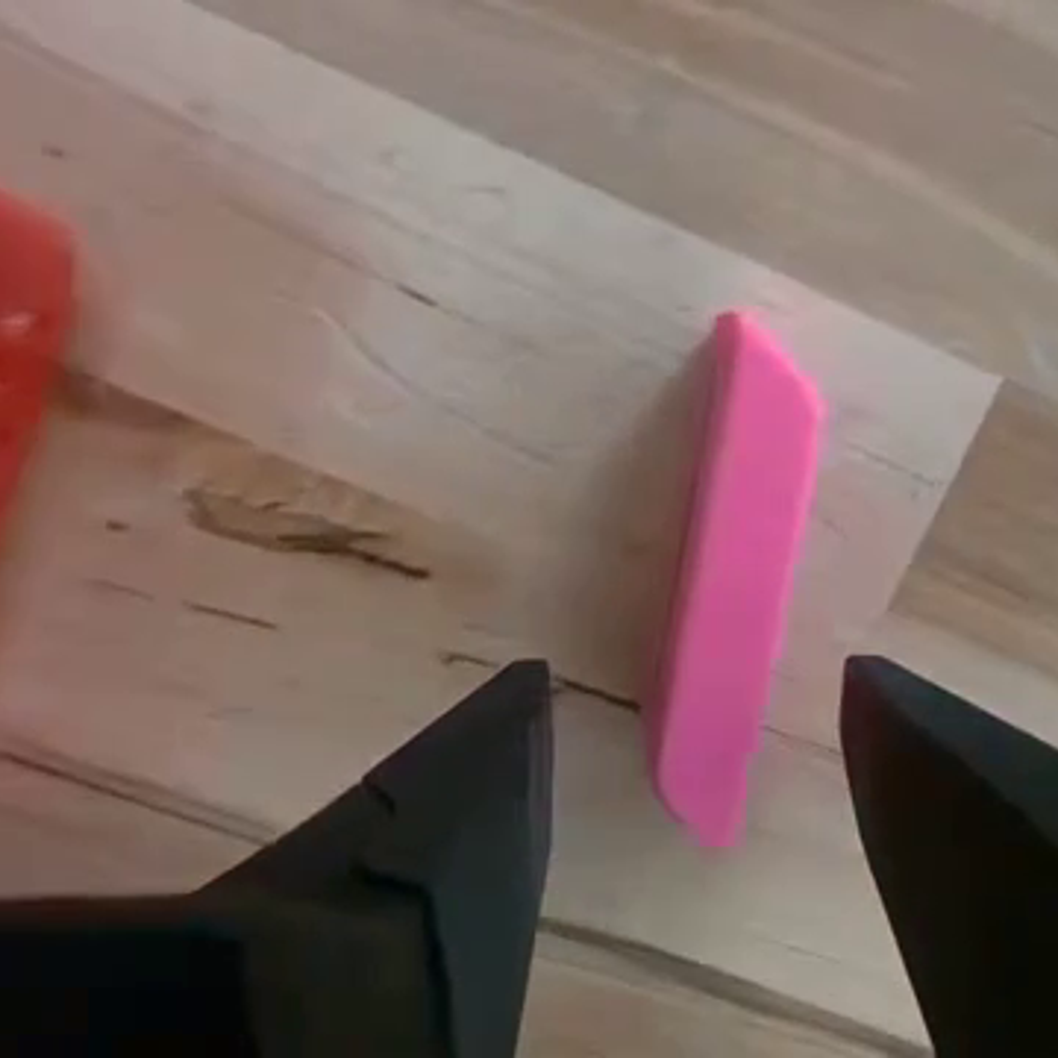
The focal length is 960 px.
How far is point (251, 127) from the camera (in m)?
0.11
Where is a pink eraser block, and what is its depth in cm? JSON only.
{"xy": [753, 501], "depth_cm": 10.2}
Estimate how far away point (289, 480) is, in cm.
11.9
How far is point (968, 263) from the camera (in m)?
0.12
